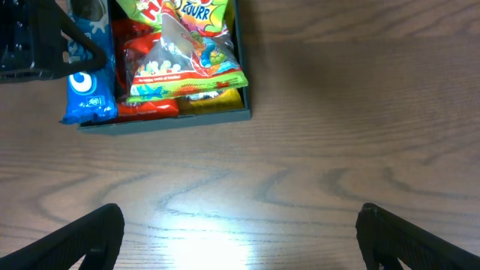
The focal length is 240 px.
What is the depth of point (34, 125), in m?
0.362
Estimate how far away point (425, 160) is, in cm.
32.3
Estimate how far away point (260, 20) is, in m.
0.354
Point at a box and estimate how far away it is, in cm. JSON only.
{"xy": [102, 130], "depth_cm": 28.9}
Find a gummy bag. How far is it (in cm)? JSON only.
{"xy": [189, 66], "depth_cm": 25.5}
